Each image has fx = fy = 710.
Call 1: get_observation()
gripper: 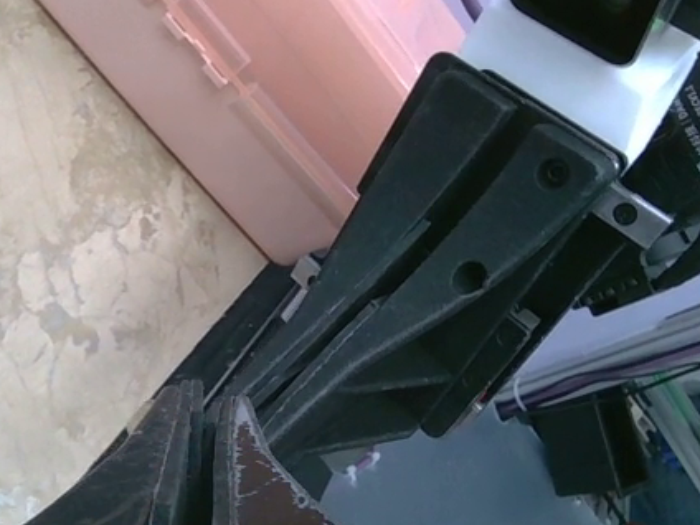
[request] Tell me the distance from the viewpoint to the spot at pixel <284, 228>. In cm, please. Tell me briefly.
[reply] Depth: 62.6 cm.
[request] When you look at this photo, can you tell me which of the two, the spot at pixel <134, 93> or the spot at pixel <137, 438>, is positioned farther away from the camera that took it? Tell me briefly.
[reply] The spot at pixel <134, 93>, it's more distant.
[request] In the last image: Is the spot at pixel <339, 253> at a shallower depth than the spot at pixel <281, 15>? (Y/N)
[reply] Y.
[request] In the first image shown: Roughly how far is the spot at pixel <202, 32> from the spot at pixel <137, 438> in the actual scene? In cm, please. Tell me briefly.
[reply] 46.9 cm or so.
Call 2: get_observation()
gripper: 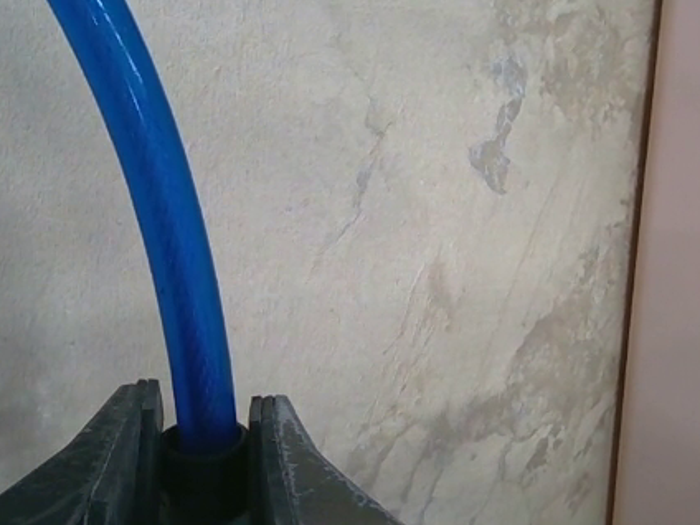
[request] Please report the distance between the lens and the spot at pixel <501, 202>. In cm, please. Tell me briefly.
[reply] 33.1 cm.
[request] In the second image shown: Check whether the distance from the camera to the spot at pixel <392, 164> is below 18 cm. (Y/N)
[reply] N.
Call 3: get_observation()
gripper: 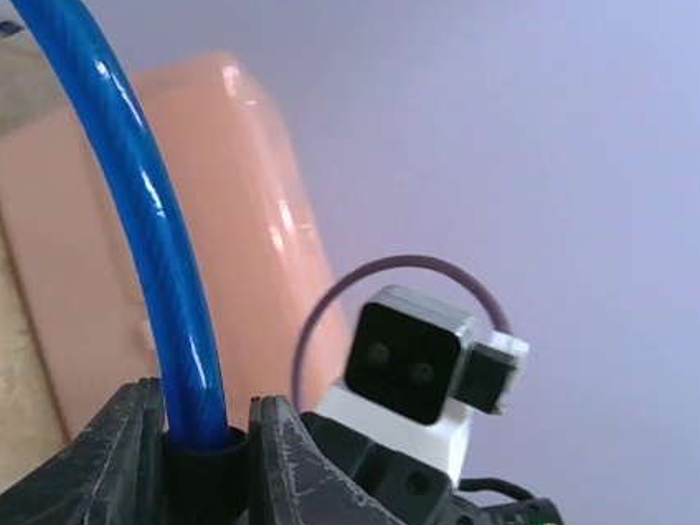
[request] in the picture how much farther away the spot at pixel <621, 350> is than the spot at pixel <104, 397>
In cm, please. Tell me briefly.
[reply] That's about 23.0 cm.
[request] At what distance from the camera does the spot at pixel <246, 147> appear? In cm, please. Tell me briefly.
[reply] The depth is 49.7 cm.
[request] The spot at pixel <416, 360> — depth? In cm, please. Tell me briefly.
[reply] It's 27.3 cm away.
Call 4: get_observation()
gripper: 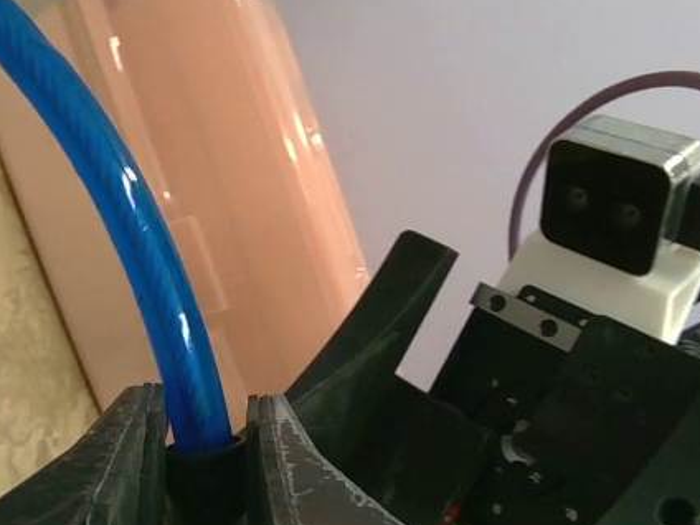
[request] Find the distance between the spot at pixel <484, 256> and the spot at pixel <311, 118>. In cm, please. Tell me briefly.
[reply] roughly 24.8 cm
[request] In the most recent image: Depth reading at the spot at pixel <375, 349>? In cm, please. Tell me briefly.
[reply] Maybe 23.9 cm.
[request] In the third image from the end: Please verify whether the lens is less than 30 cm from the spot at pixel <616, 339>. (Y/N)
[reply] N.
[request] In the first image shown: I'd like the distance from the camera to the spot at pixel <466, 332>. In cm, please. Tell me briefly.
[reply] Estimated at 20.9 cm.
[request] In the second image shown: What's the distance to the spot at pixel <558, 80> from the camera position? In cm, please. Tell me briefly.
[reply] Close to 35.0 cm.
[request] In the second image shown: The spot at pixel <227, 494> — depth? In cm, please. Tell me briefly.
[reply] About 8.7 cm.
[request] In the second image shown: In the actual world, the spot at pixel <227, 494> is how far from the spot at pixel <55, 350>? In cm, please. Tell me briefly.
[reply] roughly 11.6 cm
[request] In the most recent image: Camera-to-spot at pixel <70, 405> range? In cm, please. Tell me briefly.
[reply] The depth is 48.1 cm.
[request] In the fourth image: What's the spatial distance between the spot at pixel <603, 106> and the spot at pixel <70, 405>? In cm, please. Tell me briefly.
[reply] That's roughly 55.2 cm.
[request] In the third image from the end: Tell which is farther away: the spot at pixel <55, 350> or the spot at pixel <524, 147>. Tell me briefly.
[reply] Looks like the spot at pixel <524, 147>.
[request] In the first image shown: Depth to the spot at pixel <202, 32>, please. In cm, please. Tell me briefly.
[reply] That's 52.3 cm.
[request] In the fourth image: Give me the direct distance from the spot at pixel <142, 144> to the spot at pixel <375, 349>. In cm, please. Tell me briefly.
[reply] Close to 28.9 cm.
